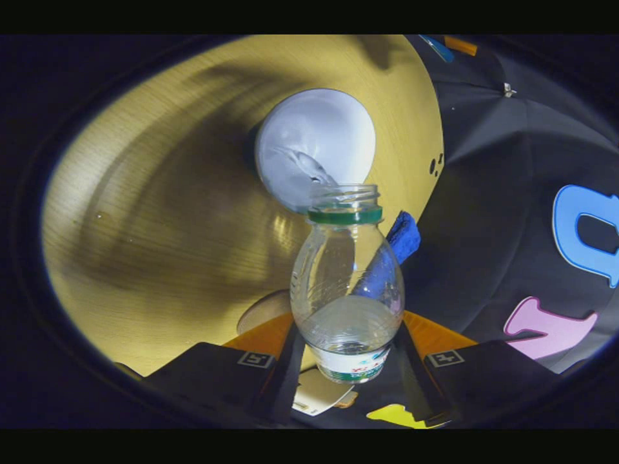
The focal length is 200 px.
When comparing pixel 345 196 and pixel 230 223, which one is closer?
pixel 345 196

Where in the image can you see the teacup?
(315, 145)

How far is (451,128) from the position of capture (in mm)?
378

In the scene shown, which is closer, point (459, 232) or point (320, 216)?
point (320, 216)

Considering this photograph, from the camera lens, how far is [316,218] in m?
0.09

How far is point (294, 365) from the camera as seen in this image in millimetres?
86

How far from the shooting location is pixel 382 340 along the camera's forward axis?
8.8 cm

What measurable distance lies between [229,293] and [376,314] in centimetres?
12.5

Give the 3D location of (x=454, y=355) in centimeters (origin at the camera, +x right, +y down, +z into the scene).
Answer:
(6.3, 6.4, 5.1)

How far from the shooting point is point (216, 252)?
0.437 ft

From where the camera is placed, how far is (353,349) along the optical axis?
8.7 cm

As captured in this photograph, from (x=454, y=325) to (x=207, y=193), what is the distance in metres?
0.49

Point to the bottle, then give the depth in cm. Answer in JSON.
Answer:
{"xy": [347, 290], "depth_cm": 8.7}

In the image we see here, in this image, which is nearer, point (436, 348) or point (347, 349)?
point (436, 348)

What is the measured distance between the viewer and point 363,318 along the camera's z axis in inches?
3.42

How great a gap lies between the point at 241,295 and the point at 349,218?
13.5 cm

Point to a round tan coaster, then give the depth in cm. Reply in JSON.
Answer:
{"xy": [262, 309], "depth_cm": 18.0}

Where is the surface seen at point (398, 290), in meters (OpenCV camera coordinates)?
(0.047, 0.036, 0.093)

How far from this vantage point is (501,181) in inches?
12.65

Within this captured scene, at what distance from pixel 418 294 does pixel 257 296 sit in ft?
1.26
